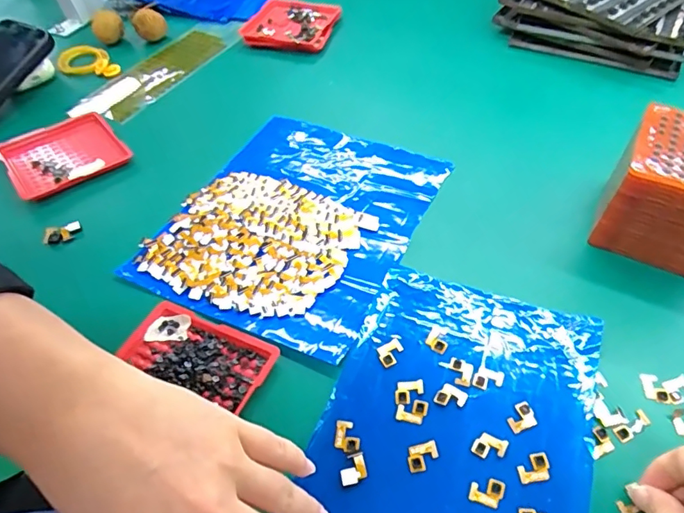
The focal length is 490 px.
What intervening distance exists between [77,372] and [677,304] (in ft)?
1.243

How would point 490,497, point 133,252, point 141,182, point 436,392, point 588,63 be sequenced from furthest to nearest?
1. point 588,63
2. point 141,182
3. point 133,252
4. point 436,392
5. point 490,497

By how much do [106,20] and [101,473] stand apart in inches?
22.61

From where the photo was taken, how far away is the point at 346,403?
0.998 ft

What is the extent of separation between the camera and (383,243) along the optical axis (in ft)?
1.269

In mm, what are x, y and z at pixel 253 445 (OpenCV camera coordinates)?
(-42, 89, 230)

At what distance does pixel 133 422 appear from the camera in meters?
0.200

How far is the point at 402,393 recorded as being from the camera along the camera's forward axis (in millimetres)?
306

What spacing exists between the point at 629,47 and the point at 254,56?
1.358 ft

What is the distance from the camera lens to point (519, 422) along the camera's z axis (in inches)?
11.40

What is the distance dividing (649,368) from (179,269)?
13.33 inches

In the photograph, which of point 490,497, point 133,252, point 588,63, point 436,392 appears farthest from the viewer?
point 588,63

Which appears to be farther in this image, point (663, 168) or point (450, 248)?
point (450, 248)

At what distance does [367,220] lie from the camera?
40.6 centimetres

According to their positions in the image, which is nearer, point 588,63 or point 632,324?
point 632,324

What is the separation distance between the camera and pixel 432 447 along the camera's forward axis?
0.282 m

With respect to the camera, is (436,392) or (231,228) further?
(231,228)

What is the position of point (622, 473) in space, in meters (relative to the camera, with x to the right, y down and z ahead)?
(0.161, 0.124, 0.268)

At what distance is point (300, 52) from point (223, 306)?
366 mm

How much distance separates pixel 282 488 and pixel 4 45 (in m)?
0.585

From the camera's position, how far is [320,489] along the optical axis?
273 millimetres

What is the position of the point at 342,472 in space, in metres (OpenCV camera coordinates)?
(0.000, 0.124, 0.277)

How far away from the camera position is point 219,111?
53.7 centimetres
